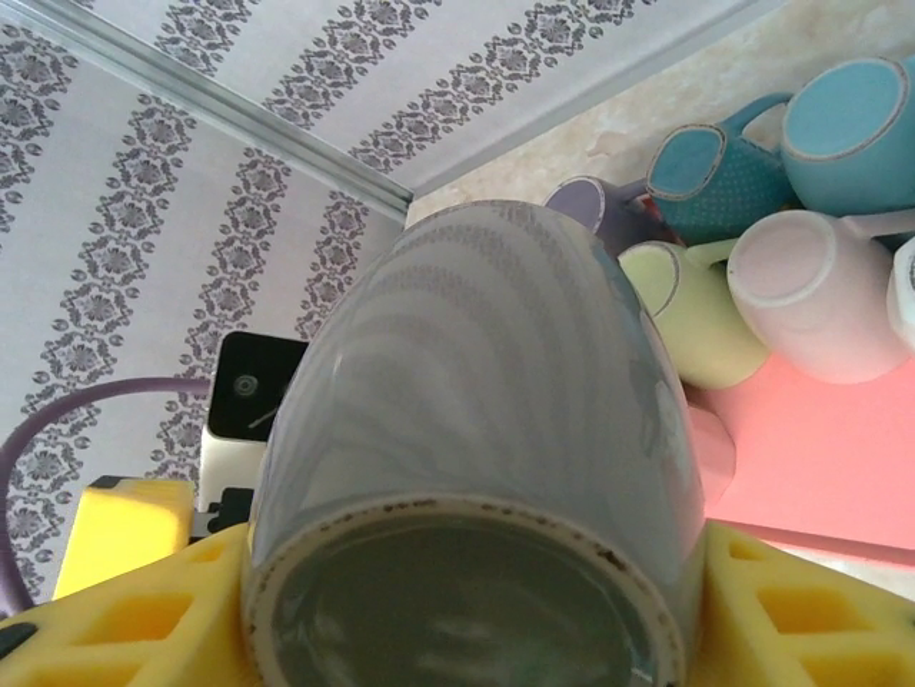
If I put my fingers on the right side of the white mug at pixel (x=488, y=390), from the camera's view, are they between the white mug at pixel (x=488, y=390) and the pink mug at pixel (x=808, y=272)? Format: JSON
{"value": "yes"}

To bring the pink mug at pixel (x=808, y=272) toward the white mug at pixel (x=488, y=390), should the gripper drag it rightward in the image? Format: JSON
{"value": "no"}

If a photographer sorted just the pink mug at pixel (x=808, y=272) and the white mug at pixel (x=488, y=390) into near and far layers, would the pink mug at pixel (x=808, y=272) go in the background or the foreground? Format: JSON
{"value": "the background"}

